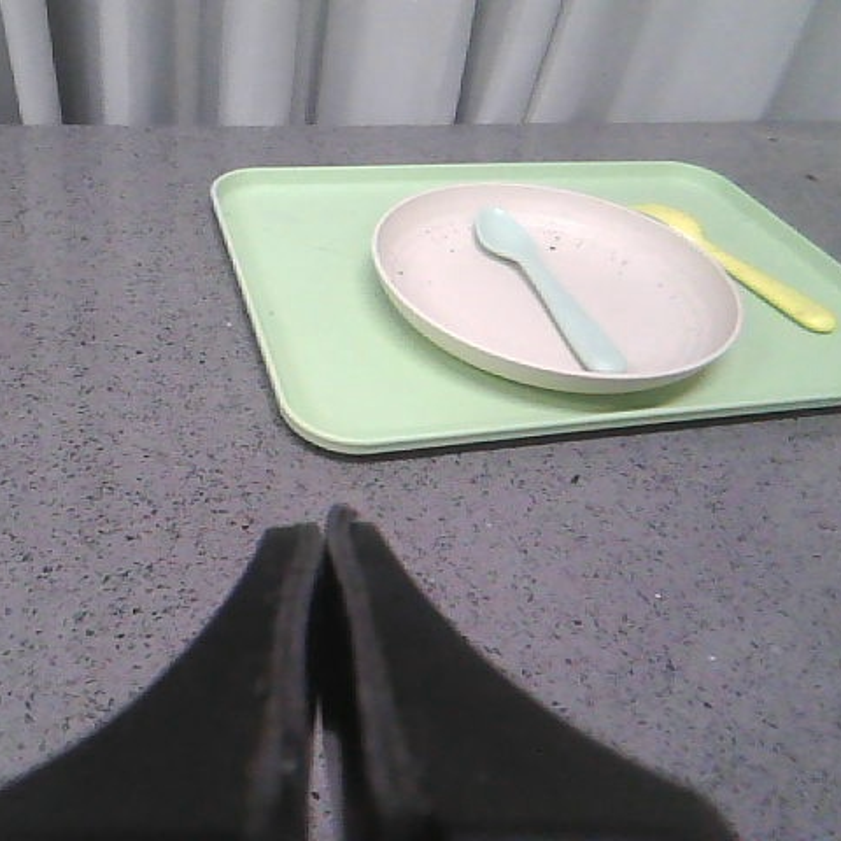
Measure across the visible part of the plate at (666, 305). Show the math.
Physical size ≈ 19.1 cm
Opposite edges: (373, 252), (739, 326)
Size in the image = √((739 − 373)² + (326 − 252)²) = 373 px
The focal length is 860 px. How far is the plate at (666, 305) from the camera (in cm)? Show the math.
Depth = focal length × physical size / size in the image = 860 × 19.1 / 373 = 44.0 cm
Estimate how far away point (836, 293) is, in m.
0.528
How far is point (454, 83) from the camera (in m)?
0.689
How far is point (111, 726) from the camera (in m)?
0.071
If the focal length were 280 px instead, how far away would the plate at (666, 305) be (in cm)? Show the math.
Depth = focal length × physical size / size in the image = 280 × 19.1 / 373 = 14.3 cm
